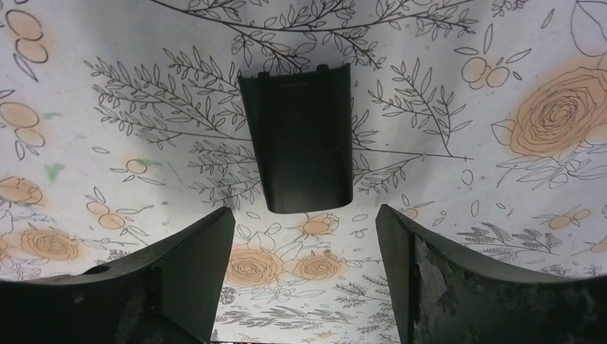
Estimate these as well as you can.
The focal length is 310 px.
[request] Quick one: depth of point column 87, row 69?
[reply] approx. 105 mm
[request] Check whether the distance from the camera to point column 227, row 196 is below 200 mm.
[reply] yes
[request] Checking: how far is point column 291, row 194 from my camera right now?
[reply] approx. 134 mm
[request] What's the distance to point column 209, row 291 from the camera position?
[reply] approx. 114 mm
